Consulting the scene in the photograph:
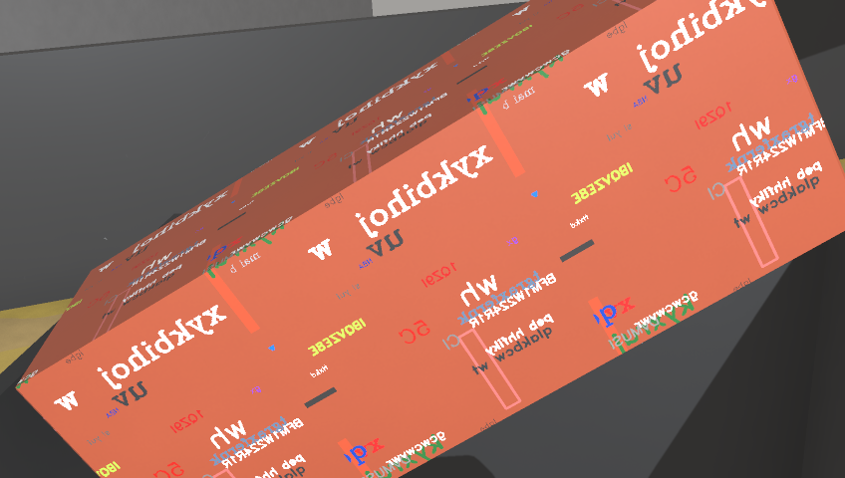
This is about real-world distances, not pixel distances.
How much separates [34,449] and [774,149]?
0.667 feet

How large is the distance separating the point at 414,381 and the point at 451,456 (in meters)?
0.170

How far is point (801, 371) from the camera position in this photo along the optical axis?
13.52 inches

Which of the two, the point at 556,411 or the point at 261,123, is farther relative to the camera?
the point at 261,123

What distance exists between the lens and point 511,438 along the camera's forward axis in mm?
365

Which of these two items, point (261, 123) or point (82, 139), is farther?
point (261, 123)

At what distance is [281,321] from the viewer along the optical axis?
0.665 feet

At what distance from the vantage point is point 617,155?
0.195 metres

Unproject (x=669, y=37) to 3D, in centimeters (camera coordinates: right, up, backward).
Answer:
(5.3, 4.4, -18.6)

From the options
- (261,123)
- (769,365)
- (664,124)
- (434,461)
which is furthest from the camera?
(261,123)

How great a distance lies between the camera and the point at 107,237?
705 millimetres

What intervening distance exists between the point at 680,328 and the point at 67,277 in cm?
53.4

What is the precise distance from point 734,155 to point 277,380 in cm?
12.0

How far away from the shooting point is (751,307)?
335mm

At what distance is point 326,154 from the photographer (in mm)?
226

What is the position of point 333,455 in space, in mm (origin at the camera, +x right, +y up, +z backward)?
(-23, -55, -218)

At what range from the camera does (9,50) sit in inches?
108.20

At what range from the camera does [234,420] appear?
0.694 ft

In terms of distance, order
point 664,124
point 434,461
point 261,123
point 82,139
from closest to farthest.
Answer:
point 664,124 < point 434,461 < point 82,139 < point 261,123

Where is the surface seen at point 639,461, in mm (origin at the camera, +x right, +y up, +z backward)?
(92, -94, -364)

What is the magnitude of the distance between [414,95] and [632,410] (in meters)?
0.190

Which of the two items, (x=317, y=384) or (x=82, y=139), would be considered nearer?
(x=317, y=384)

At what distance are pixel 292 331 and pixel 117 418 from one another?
4.8cm
